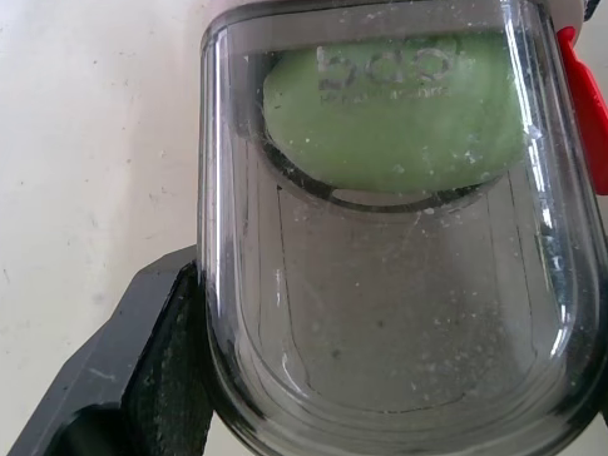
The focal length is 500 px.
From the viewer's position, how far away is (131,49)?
0.183 meters

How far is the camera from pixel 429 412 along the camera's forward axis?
7.0cm

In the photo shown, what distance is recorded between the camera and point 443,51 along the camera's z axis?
7.4 cm

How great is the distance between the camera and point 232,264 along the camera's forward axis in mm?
75

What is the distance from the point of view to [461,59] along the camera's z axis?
0.240 ft

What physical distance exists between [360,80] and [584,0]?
6.5 centimetres

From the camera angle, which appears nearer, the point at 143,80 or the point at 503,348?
the point at 503,348

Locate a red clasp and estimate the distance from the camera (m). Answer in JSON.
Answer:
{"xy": [593, 130], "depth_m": 0.087}

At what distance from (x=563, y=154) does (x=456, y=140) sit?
0.67 inches

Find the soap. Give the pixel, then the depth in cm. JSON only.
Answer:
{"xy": [393, 112], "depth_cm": 7.5}

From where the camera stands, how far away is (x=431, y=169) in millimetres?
74

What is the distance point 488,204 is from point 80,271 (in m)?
0.117

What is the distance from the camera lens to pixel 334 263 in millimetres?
74

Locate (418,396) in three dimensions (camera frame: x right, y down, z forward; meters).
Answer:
(0.016, 0.024, 0.070)

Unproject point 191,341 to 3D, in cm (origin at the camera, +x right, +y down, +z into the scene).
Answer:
(-1.7, 1.7, 7.8)

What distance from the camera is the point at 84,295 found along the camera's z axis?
0.461 feet

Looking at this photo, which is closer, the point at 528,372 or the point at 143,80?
the point at 528,372
